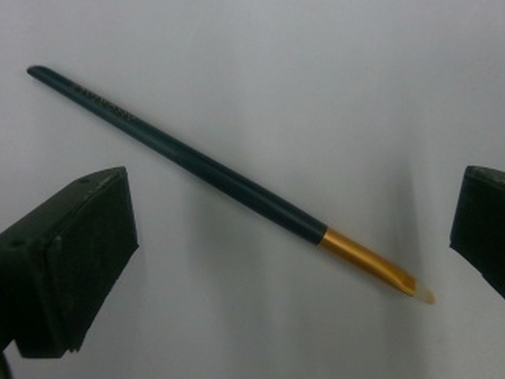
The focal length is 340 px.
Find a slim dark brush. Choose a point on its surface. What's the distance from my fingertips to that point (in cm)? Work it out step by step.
Where the fingertips would meet: at (296, 209), depth ≈ 11.2 cm
Slim dark brush: at (194, 166), depth ≈ 11.7 cm
Forward = object depth - fingertip depth = 11.7 - 11.2 = 0.5 cm
Right of the fingertips ≈ -3.4 cm
Down from the fingertips ≈ -1.4 cm
Distance = sqrt(forward^2 + right^2 + down^2) = sqrt(0.5^2 + (-3.4)^2 + (-1.4)^2) = 3.7 cm
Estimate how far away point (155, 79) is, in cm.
11.8
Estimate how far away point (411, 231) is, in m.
0.119
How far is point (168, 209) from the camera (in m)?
0.118
